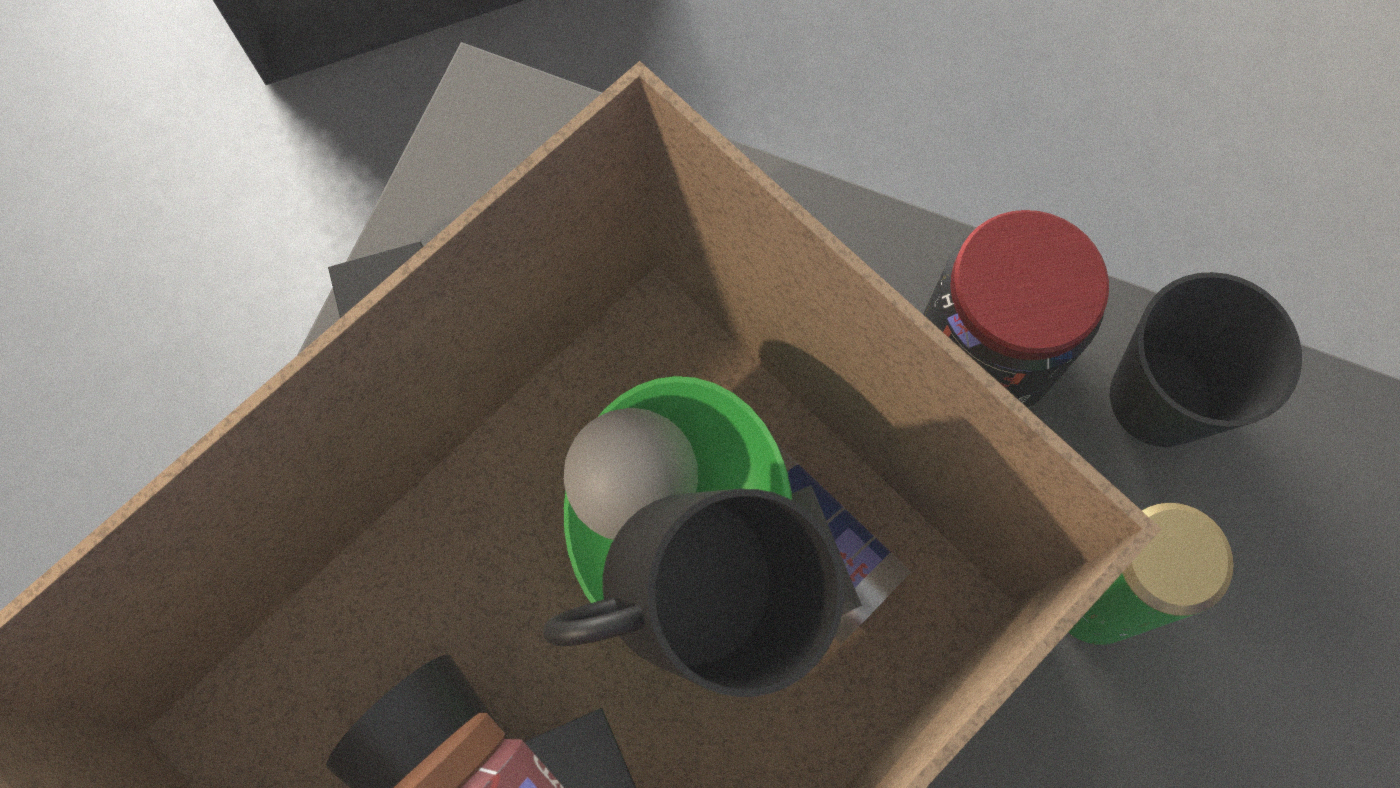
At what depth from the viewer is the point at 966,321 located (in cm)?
65.5

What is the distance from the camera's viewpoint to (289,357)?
5.691 ft

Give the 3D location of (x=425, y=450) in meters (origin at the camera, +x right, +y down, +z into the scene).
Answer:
(-0.153, 0.031, 0.707)

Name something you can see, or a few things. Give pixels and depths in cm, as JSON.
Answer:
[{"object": "cup", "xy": [1205, 361], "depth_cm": 74.3}, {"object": "mug", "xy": [718, 591], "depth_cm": 59.8}]

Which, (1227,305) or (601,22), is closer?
(1227,305)

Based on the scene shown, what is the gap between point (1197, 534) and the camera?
0.593 m

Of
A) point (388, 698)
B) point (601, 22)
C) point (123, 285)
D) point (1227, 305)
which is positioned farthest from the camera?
point (601, 22)

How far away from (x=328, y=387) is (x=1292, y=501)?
0.539 meters

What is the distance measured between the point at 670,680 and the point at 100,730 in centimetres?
29.2

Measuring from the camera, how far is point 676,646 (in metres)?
0.590

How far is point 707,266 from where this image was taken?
696 mm

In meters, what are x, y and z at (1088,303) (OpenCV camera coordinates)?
(0.199, -0.046, 0.650)

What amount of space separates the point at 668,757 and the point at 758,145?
50.04 inches

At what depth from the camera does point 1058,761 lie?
2.270 ft

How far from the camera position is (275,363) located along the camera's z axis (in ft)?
5.683

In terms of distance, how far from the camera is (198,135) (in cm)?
183.5

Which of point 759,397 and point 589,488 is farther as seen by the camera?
point 759,397

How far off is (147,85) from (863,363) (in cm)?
158.8
